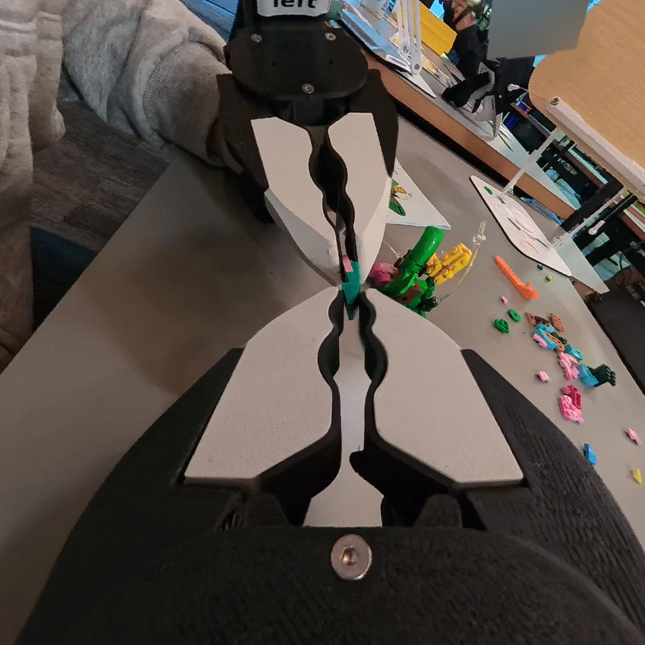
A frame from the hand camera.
Could you estimate how far the surface at x=37, y=413 is from the camera? I need it in inches. Return JSON. Answer: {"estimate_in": 5}
What is the depth value of the surface at x=226, y=417? I need it in inches. Return JSON. Answer: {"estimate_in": 3}
What's the length of the vector from the surface at x=37, y=413 to the surface at x=226, y=417? I need it in inches. Return JSON. Answer: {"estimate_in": 4}
If I'm looking through this camera, how far away is the surface at x=131, y=141? I need it in inches. Return JSON. Answer: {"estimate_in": 54}
From the camera, how far is the surface at x=104, y=361? I need it in inches. Return JSON. Answer: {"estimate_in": 6}
Is the surface at x=90, y=83 set back farther from the camera than the surface at x=5, y=81? Return JSON. Answer: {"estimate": true}
